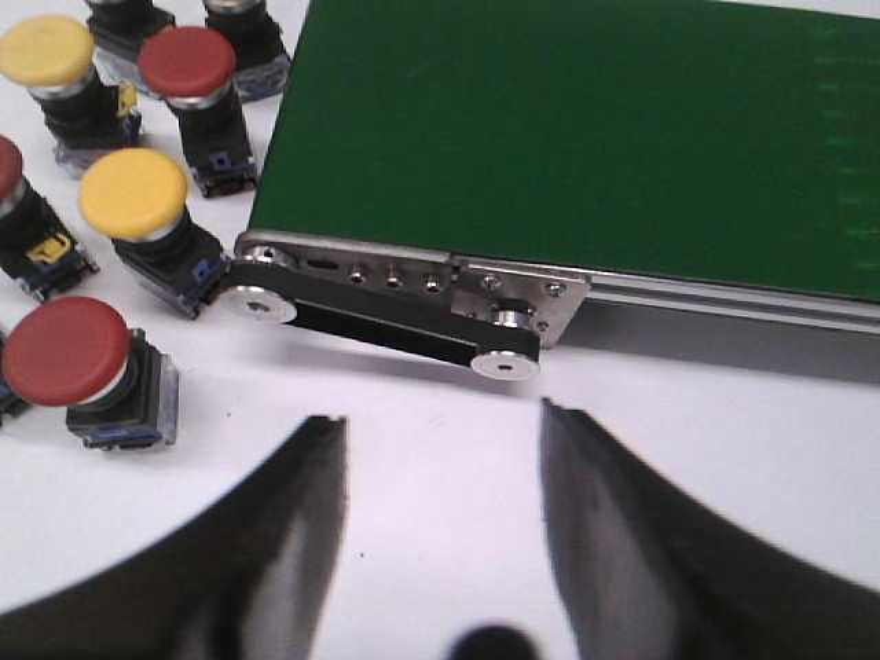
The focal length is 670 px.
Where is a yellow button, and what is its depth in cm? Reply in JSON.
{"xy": [132, 191], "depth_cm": 24.6}
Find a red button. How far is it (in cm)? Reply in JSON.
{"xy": [69, 349], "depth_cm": 22.0}
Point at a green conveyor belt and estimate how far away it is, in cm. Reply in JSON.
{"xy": [667, 138], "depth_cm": 27.5}
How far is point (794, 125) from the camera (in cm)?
28.1
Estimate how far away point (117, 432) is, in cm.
25.4
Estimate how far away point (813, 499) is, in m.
0.29
